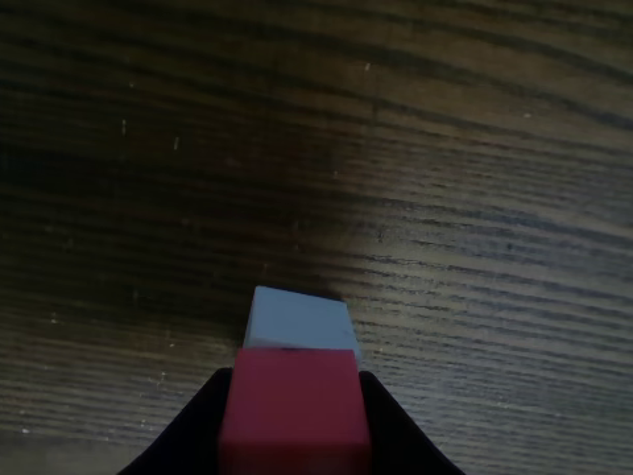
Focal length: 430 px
The small red cube located at [292, 395] to the pale grey-white cube located at [298, 321], how far? (in mm) Roughly is fine. They're about 28mm apart.
The spot at pixel [318, 106] to the spot at pixel [82, 116], how far? (in mm) Roughly is fine. They're about 57mm apart.
The spot at pixel [475, 321] to the spot at pixel [553, 408], how far? (in mm) Roughly is fine. They're about 43mm apart.
The spot at pixel [588, 57] to the spot at pixel [17, 176], how far? (in mm) Roughly is fine. They're about 143mm apart.
Estimate the distance between the camera and the spot at pixel [17, 176]. (in mm) Roughly is fine. Roughly 102mm.
How do the small red cube located at [292, 395] and the spot at pixel [475, 321] compare, which is closer to the camera? It's the small red cube located at [292, 395].
How far back from the lens is the spot at pixel [318, 106]? (in mm) Roughly is fine. The spot at pixel [318, 106] sits about 104mm away.
what depth is the pale grey-white cube located at [298, 321] at
(in mm) Roughly is fine. The depth is 105mm.
